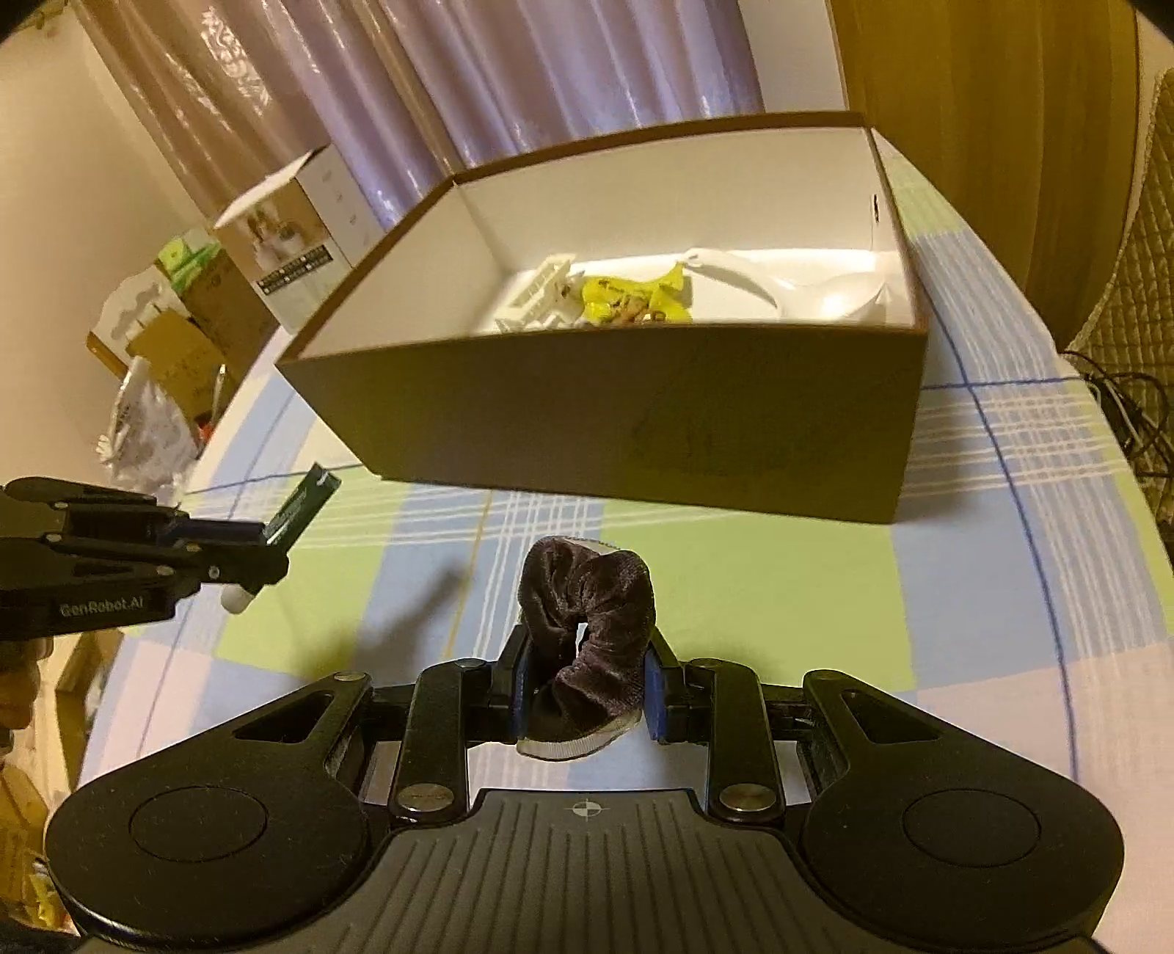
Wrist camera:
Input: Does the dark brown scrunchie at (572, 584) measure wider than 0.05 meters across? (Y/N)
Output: N
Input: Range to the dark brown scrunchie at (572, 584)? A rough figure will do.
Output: around 0.13 meters
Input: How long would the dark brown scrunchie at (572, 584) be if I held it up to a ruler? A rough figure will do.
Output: around 0.04 meters
